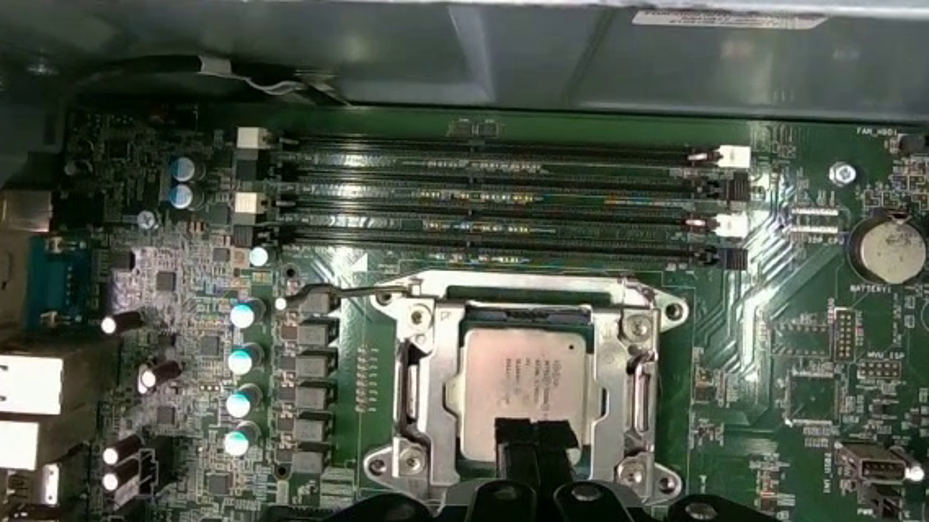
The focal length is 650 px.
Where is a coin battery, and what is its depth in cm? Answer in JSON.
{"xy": [888, 248], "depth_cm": 19.9}
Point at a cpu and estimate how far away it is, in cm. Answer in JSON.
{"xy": [521, 384], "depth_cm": 20.2}
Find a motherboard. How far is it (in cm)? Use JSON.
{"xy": [787, 315], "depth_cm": 20.6}
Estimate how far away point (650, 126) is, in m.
0.208
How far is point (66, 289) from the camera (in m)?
0.211
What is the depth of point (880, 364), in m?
0.204
